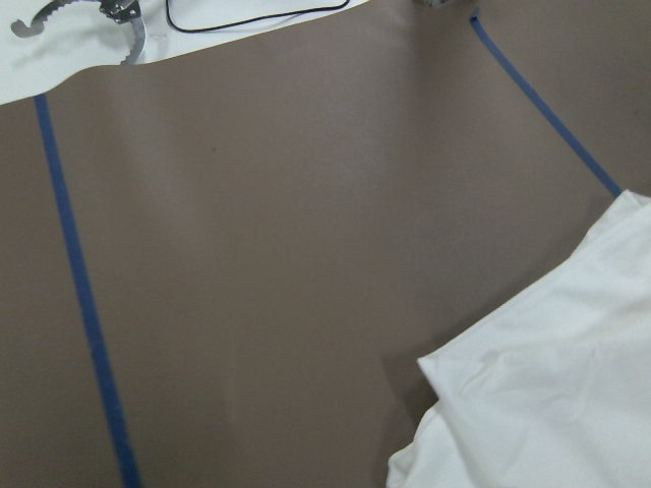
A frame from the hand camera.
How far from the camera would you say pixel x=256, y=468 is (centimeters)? Somewhere near 27.7 centimeters.
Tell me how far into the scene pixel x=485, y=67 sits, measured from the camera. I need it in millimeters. Estimated at 432 millimeters.
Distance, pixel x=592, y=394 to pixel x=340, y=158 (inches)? That's roughly 9.6 inches.
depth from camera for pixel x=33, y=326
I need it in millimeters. Approximately 315 millimeters.
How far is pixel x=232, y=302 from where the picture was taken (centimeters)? I'd estimate 32.4 centimeters.
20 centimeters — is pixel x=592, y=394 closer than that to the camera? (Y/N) N.
